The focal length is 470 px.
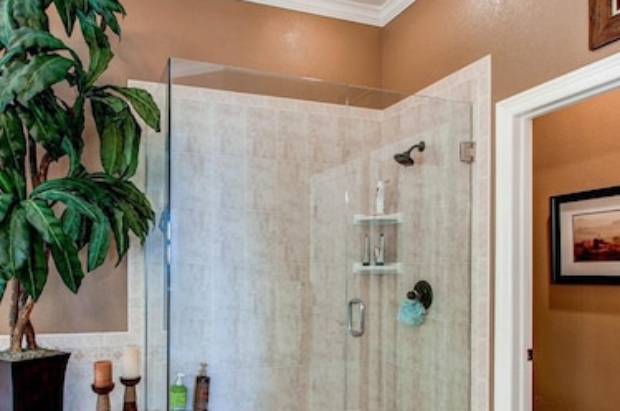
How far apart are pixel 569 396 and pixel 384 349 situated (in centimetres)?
126

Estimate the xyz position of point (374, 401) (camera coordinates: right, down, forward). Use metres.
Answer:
(0.38, 1.19, 2.77)

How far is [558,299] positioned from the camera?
3.16 meters

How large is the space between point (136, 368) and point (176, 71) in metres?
1.42

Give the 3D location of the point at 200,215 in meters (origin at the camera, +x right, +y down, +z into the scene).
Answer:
(-0.59, 0.06, 2.51)

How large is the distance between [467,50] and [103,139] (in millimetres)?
1854

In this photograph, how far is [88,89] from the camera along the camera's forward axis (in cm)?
207

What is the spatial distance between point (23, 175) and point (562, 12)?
2.27 meters

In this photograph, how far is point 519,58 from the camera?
7.51 feet

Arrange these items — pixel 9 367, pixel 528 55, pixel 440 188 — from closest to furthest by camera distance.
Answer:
pixel 9 367, pixel 528 55, pixel 440 188

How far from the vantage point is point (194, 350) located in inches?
95.4

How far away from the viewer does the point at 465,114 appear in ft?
8.42

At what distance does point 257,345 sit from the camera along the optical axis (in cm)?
260

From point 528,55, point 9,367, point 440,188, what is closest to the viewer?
point 9,367

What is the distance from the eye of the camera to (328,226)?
8.93 ft

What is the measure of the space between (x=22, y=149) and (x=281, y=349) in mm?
1660

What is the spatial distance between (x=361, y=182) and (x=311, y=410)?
4.44 feet

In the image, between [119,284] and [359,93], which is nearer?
[119,284]

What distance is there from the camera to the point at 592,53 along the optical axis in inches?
78.2

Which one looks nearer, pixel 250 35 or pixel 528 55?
pixel 528 55

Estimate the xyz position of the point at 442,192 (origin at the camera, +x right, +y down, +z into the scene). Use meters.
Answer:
(0.70, -0.06, 2.68)

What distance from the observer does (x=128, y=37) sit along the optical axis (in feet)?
8.50

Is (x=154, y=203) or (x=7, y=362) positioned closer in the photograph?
(x=7, y=362)
